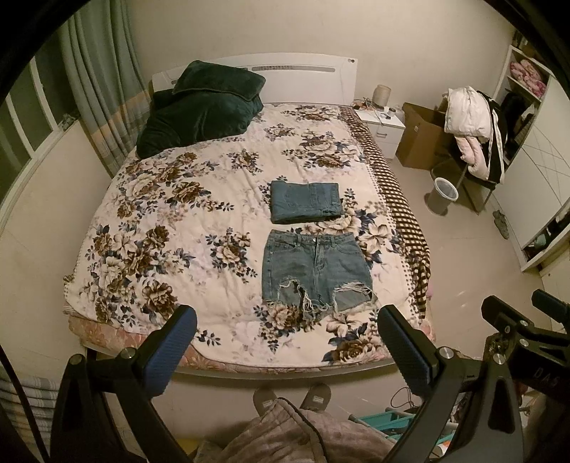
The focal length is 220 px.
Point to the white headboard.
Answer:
[303,75]

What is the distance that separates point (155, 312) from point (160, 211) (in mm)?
503

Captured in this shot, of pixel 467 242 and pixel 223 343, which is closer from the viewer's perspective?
pixel 223 343

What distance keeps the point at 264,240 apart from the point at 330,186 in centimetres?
41.6

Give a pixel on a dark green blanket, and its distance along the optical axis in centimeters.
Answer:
[200, 107], 117.7 centimeters

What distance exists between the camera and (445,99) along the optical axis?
4.267 ft

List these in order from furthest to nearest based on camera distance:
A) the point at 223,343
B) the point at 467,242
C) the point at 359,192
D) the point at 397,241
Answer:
the point at 467,242 → the point at 359,192 → the point at 397,241 → the point at 223,343

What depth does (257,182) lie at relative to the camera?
104.9 cm

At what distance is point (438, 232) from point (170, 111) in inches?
90.88

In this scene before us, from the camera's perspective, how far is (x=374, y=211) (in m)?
0.96

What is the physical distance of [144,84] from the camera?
127.5 centimetres

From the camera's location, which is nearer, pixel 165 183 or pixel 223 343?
pixel 223 343

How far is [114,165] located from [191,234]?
1126 mm

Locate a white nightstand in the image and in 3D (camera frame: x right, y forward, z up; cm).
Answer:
[383, 132], at (87.9, 166.5, 99.1)

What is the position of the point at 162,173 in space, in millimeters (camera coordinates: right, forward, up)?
(-732, 1093, 400)

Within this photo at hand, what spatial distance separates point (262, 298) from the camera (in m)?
0.75

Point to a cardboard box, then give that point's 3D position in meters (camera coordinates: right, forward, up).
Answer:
(422, 141), at (1.322, 1.658, 0.975)

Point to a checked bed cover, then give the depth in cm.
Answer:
(403,221), 93.2 cm

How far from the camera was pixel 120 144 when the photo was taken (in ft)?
4.00

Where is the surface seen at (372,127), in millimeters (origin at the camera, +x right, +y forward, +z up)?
(752, 1628, 1004)

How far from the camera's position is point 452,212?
1675mm

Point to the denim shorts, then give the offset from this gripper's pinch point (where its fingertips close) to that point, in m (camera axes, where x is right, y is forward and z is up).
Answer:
[315,272], offset (0.108, 0.663, -0.081)

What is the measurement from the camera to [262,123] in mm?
1395
